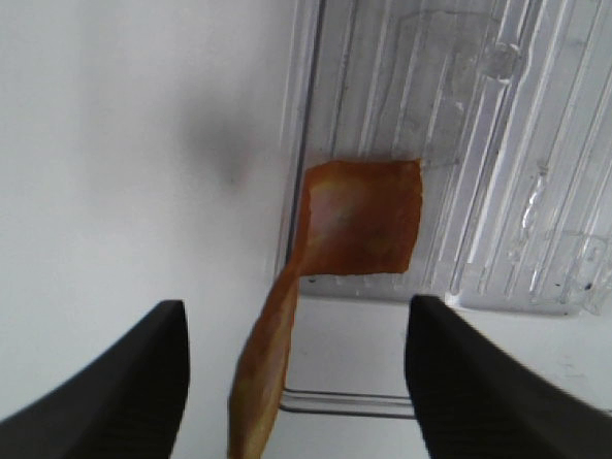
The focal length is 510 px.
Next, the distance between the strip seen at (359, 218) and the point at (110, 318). 101 mm
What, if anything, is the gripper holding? Nothing
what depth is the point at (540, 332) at 212 mm
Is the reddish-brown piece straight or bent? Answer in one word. Bent
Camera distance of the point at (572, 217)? 190 mm
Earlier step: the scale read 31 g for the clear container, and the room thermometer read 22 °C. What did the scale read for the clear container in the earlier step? 31 g
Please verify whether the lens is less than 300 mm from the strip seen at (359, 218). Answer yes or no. yes
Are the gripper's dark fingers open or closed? Open
